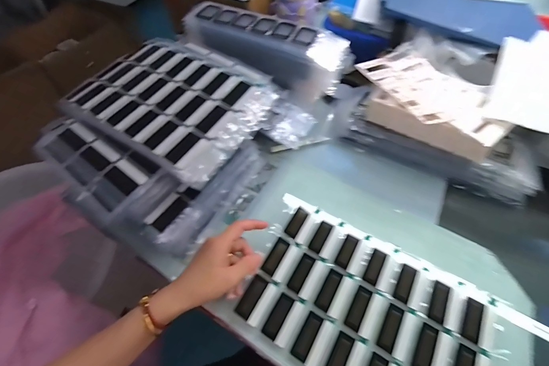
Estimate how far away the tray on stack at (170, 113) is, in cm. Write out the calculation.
Endpoints: (61, 107), (277, 93)
Real span ≈ 35.5 cm
Span in pixels = √((277 - 61)² + (107 - 93)²) = 216 px
Focal length ≈ 290 px
Depth = focal length · real span / span in pixels = 290 · 35.5 / 216 = 47.7 cm
